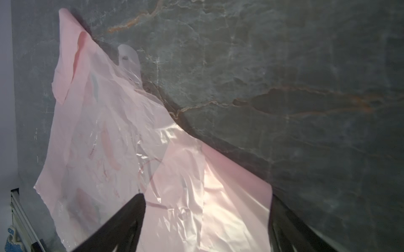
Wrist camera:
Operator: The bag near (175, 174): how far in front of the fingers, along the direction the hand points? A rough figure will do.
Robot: about 40 mm
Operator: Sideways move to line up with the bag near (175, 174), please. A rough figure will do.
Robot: left 27 mm
